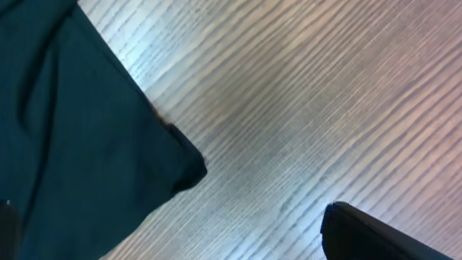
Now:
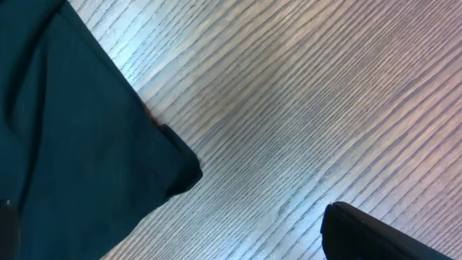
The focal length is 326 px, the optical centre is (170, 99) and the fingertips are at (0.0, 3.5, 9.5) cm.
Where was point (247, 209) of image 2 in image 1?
[250, 206]
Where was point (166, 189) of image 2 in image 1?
[172, 187]
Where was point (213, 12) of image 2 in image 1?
[217, 16]
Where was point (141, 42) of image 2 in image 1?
[148, 44]
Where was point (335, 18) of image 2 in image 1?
[335, 22]
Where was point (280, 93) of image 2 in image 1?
[282, 94]
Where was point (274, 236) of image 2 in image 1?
[276, 232]
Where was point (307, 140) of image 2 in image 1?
[308, 139]
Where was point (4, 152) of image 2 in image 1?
[16, 150]
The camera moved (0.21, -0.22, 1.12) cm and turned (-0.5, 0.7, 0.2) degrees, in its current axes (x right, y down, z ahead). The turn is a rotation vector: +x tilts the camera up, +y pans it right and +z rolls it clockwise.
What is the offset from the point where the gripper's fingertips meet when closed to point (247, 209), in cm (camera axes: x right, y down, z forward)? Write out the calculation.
In image 1: (250, 206)
Lens distortion: small
Corrected for the turn = (250, 206) rotated by (0.5, -0.7, -0.2) degrees = (246, 202)
Shift in y = 202 - 209 = -7 px, too small to triangulate
Depth by eye ≈ 29.0 cm
Right of the camera = (x - centre x) · depth / focal length = (247 - 170) · 29.0 / 326 = 6.8 cm
Down from the camera = (y - centre y) · depth / focal length = (209 - 99) · 29.0 / 326 = 9.8 cm
Offset = (right, down, depth) - fingertips = (6.8, 9.8, 29.0) - (0.0, 3.5, 9.5) = (6.8, 6.3, 19.5) cm
Between the fingers? no
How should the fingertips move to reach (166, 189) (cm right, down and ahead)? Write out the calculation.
In image 1: (172, 187)
Lens distortion: small
Corrected for the turn = (172, 187) rotated by (0.5, -0.7, -0.2) degrees = (168, 184)
Shift in y = 184 - 189 = -5 px, too small to triangulate
Depth by eye ≈ 28.8 cm
Right of the camera = (x - centre x) · depth / focal length = (166 - 170) · 28.8 / 326 = -0.4 cm
Down from the camera = (y - centre y) · depth / focal length = (189 - 99) · 28.8 / 326 = 8.0 cm
Offset = (right, down, depth) - fingertips = (-0.4, 8.0, 28.8) - (0.0, 3.5, 9.5) = (-0.4, 4.5, 19.3) cm
Between the fingers? no
